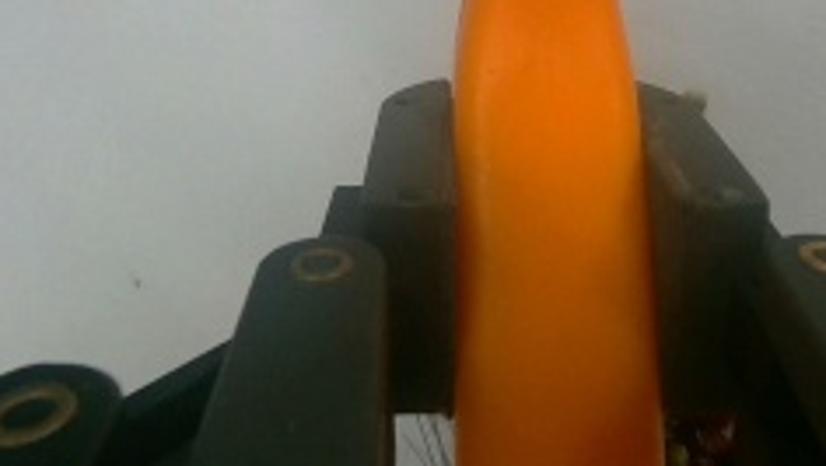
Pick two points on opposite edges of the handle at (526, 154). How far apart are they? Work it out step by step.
True span ≈ 1.9 cm
Opposite edges: (456, 154), (642, 154)
Span in the image = 642 - 456 = 186 px
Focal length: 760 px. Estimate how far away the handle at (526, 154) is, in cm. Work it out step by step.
Distance from the camera = focal length × true span / span in the image = 760 × 1.9 / 186 = 7.8 cm
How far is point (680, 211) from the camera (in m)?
0.070
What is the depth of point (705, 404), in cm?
7.6
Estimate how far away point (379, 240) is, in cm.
7.3
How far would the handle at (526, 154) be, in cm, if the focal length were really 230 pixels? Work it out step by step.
Distance from the camera = focal length × true span / span in the image = 230 × 1.9 / 186 = 2.3 cm
